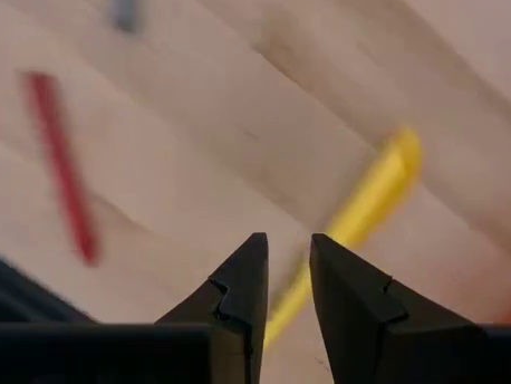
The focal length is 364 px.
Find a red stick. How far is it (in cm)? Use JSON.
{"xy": [60, 165], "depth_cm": 15.8}
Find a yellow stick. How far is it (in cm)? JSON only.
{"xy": [373, 194], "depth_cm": 14.8}
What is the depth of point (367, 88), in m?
0.145
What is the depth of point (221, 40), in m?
0.143
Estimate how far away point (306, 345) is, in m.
0.171
